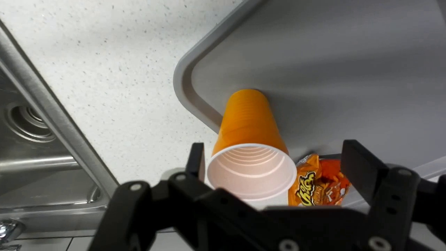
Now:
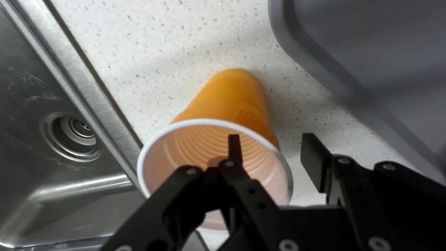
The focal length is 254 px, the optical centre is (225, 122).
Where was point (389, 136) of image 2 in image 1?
hidden
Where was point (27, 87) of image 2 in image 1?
out of view
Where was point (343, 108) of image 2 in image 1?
hidden
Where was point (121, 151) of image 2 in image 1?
[75, 149]
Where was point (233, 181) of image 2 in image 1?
on the gripper
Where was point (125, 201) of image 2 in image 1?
[77, 177]
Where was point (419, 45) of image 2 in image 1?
hidden
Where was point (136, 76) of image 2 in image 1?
[88, 105]
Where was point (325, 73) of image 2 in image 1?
[209, 121]
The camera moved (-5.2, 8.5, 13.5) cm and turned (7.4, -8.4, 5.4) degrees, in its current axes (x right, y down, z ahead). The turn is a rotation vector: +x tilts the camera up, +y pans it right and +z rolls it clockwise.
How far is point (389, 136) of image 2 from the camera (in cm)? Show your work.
Same point in image 1: hidden, so can't triangulate
Depth by eye ≈ 24.3 cm
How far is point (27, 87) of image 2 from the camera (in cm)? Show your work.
Same point in image 1: out of view, so can't triangulate
Depth by eye ≈ 42.0 cm
